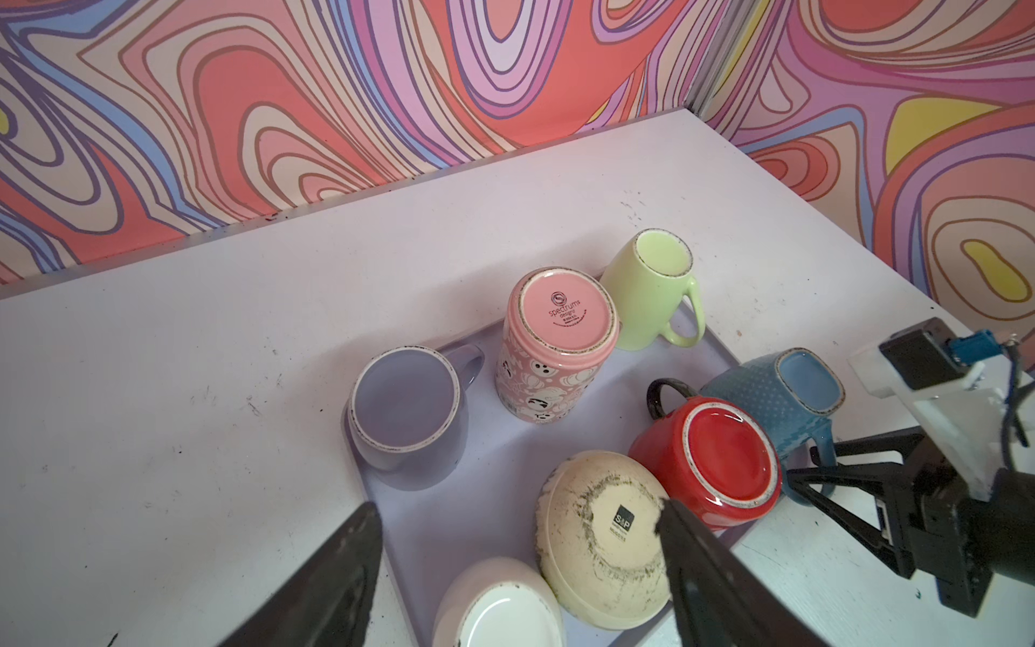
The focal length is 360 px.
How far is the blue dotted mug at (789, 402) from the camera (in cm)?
28.1
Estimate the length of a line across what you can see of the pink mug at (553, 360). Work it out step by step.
Real span: about 13.3 cm
Opposite edges: (539, 423), (574, 269)
Span in the image = sqrt((574 - 539)^2 + (423 - 269)^2) = 158 px
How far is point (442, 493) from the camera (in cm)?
29.9
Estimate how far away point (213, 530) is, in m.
0.268
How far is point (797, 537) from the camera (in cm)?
32.0
